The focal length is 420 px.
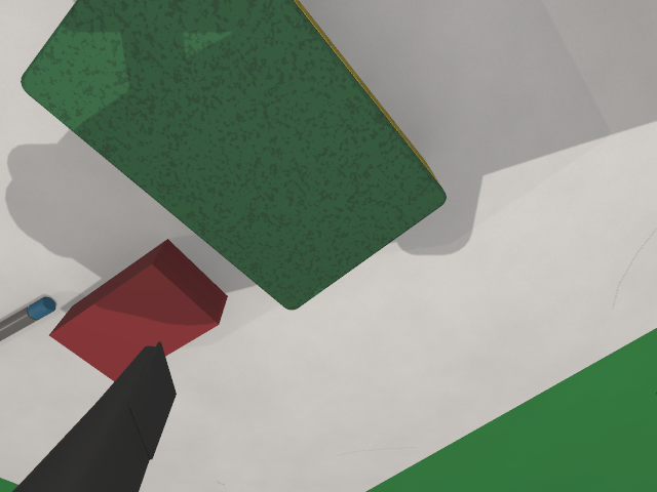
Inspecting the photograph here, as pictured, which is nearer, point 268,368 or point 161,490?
point 268,368

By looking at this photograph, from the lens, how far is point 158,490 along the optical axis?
0.932 ft

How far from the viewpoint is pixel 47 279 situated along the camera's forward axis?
19.4 cm

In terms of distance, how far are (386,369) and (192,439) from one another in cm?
12.8

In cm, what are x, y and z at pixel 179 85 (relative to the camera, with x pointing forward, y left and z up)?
(12.0, 4.3, 4.6)

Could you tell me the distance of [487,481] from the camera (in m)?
0.285

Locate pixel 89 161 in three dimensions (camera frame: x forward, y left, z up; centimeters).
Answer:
(16.5, 9.4, 3.3)

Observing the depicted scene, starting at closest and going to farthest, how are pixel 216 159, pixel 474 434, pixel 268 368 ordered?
1. pixel 216 159
2. pixel 268 368
3. pixel 474 434

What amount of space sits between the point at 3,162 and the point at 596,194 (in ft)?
0.786

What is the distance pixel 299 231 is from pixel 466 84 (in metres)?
0.081

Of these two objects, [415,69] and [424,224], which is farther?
[424,224]

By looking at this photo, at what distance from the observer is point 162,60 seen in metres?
0.117

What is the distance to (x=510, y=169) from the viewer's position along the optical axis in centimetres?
16.9

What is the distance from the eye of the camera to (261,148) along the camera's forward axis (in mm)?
130

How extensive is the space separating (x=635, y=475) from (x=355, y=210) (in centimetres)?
29.5

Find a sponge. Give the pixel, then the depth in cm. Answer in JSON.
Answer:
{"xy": [239, 131], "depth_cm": 12.7}

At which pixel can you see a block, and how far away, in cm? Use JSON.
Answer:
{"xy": [142, 311], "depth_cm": 17.8}

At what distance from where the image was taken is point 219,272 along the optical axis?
193mm

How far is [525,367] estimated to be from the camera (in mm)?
228
